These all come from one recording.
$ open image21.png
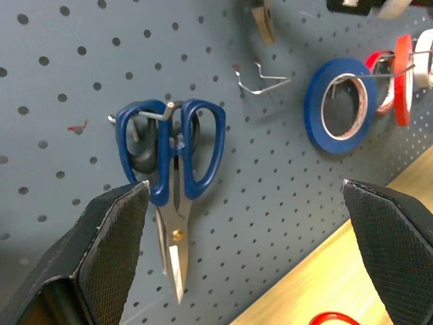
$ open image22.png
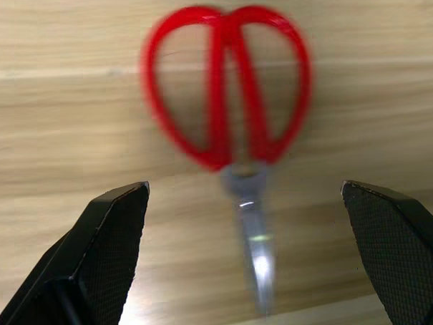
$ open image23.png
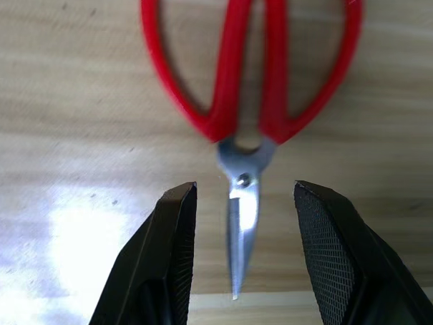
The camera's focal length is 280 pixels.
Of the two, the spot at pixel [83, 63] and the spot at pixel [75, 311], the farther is the spot at pixel [75, 311].
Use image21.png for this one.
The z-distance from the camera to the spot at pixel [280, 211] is 349 millimeters.
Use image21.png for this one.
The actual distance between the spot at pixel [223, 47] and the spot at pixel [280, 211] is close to 205 millimeters.
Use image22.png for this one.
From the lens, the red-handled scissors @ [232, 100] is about 154 millimeters away.
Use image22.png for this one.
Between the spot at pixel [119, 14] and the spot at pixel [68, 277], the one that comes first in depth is the spot at pixel [68, 277].
